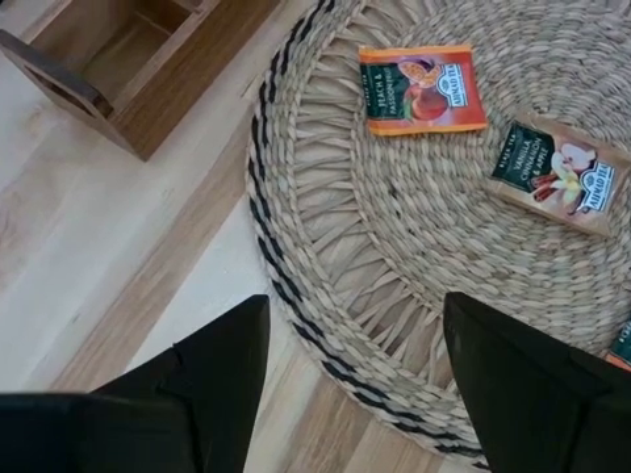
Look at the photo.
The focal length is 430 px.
Would moving right or moving left take the gripper away from the orange tea sachet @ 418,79?
=> left
Is the wooden tray @ 124,58 right or left of the gripper's fingertips from this viewpoint?
=> left
If the gripper moves 5 in straight forward, do its fingertips undershoot the position level with the orange tea sachet? (yes/no)
=> Yes.
Should the gripper move down or up in the image if it needs to back off from the orange tea sachet?
=> down
